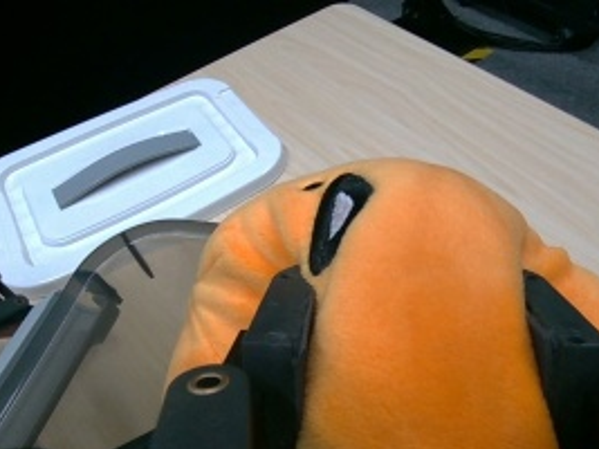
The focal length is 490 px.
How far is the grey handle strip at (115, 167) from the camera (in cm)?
40.6
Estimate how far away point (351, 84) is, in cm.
48.8
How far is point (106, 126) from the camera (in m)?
0.46
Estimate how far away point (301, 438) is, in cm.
7.7
